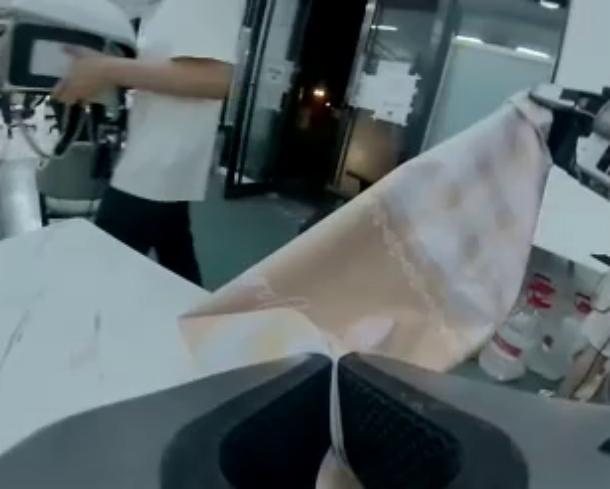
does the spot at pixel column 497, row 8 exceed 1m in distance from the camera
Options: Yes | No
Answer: Yes
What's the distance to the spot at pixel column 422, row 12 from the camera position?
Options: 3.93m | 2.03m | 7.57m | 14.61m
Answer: 2.03m
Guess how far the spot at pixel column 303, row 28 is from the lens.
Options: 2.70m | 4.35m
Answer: 2.70m
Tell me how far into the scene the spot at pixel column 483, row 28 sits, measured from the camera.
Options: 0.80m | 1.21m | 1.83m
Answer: 1.83m
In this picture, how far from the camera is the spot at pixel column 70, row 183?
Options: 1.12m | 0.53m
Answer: 1.12m
